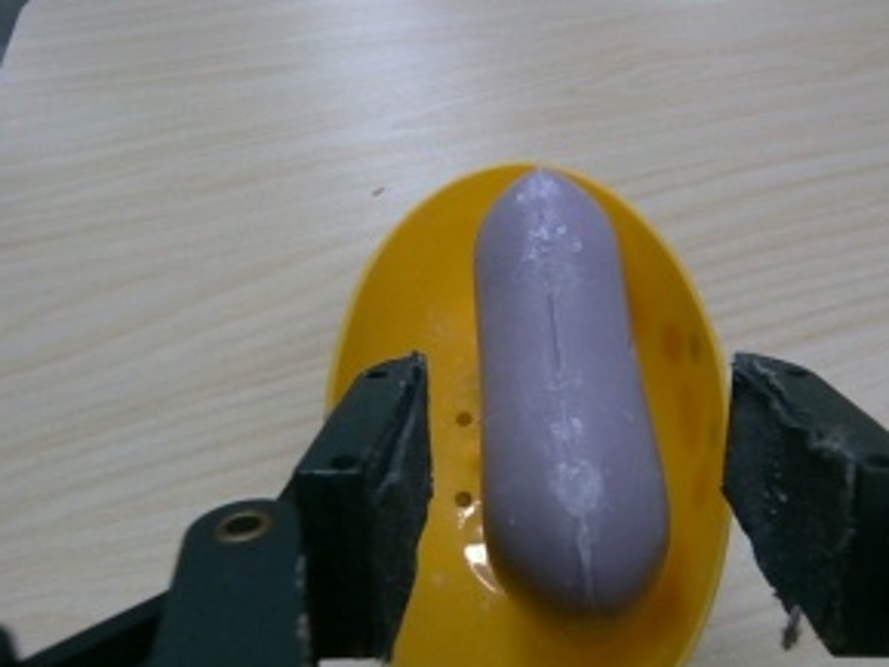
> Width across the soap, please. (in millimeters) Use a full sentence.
A grasp on the soap requires a jaw opening of about 30 mm.
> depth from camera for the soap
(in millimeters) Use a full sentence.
The range from the camera to the soap is 119 mm.
